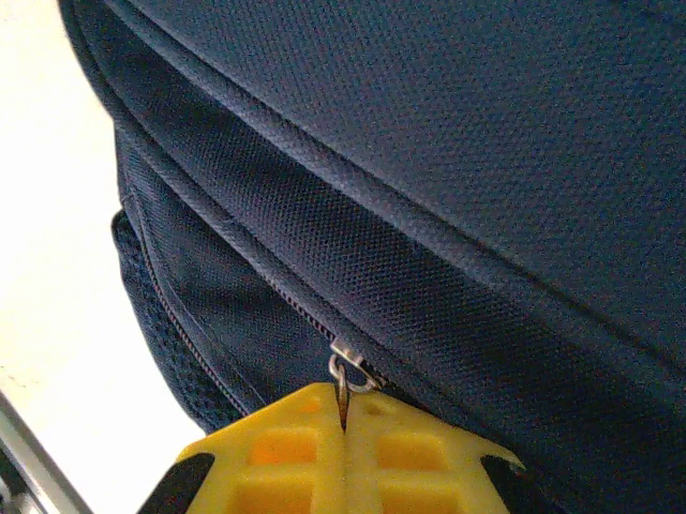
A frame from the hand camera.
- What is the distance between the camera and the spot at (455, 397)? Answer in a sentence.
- It's 2.9 in away.
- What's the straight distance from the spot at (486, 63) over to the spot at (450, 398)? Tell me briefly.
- Estimated: 2.2 in.
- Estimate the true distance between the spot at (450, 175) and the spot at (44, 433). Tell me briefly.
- About 13.5 in, straight-line.
